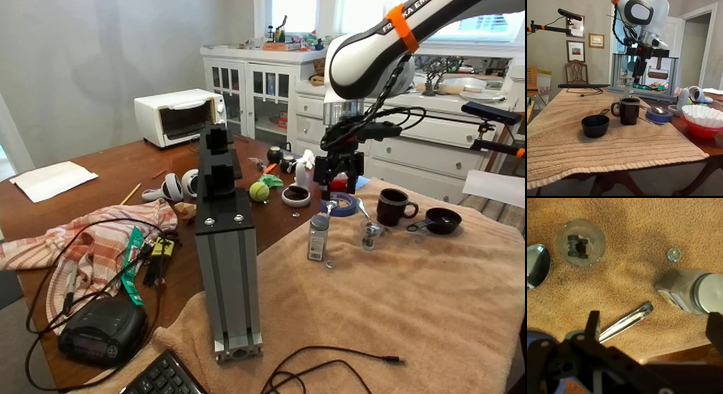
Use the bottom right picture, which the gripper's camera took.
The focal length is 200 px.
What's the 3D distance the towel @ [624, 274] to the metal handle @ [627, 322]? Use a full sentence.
The actual distance between the towel @ [624, 274] and the metal handle @ [627, 322] is close to 6.9 centimeters.
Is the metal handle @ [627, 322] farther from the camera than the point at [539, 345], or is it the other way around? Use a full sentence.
Of the metal handle @ [627, 322] and the point at [539, 345], the more distant from the viewpoint is the metal handle @ [627, 322].
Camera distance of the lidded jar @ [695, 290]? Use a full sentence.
The lidded jar @ [695, 290] appears at a camera distance of 20.1 centimeters.
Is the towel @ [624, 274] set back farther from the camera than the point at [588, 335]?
yes
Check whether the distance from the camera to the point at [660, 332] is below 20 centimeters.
no
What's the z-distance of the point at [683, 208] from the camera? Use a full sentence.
The point at [683, 208] has a depth from the camera of 29.0 centimeters.
